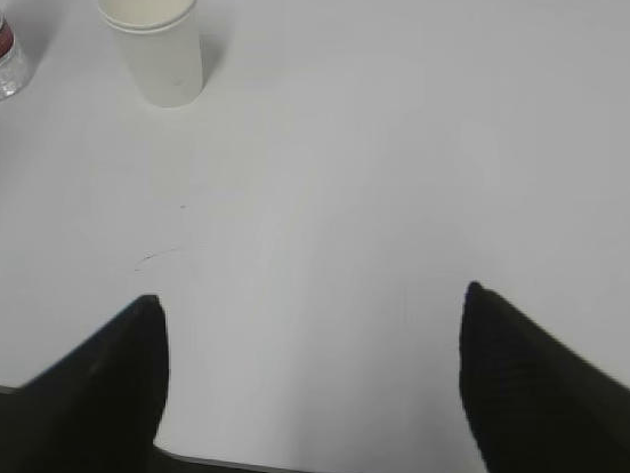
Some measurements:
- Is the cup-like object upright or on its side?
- It is standing upright.
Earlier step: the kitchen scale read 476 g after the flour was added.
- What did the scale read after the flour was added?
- 476 g
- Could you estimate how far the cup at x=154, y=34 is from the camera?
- Looks like 40 centimeters.
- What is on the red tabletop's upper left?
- The tabletop is white, not red.
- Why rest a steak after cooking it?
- So it keeps its juices.
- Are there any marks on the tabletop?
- Yes, there are a few thin dark marks on its left side.
